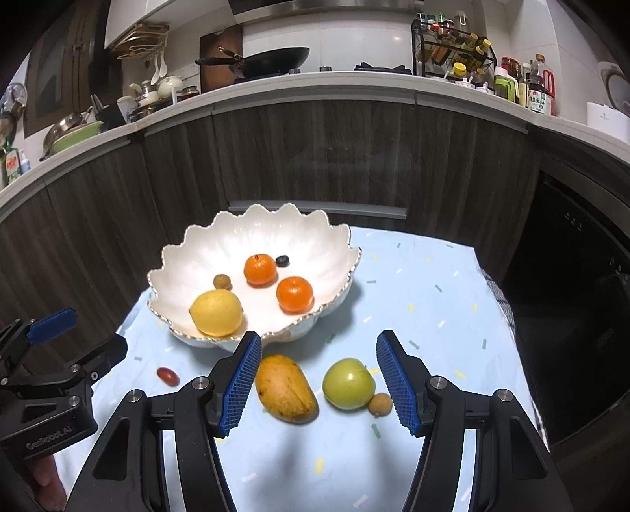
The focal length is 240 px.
closer to viewer the mango at (286, 388) vs the scalloped white bowl at (189, 252) ... The mango.
larger camera distance the dark berry at (282, 260) or the small red date-like fruit at (168, 376) ... The dark berry.
camera-to-pale blue cloth at (425, 298) distance ... 12.3 inches.
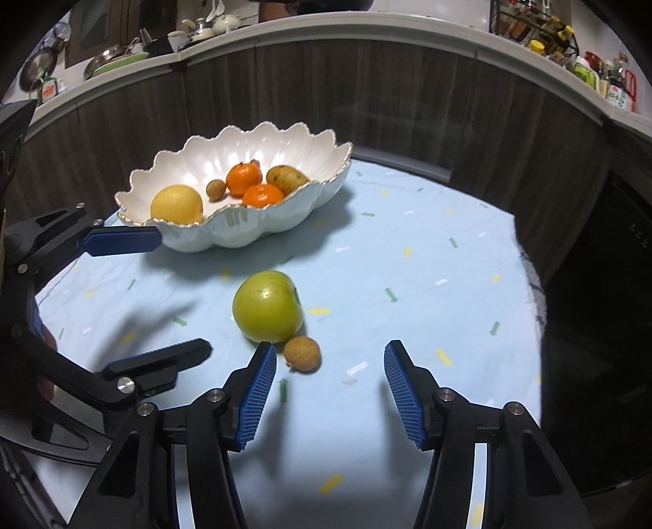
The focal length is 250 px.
closer to viewer the longan at (301, 353) vs the surface at (435, 446) ... The surface at (435, 446).
larger camera distance the surface at (397, 433) or the surface at (432, 169) ... The surface at (432, 169).
camera-to-surface at (333, 110) distance ... 21.8 inches.
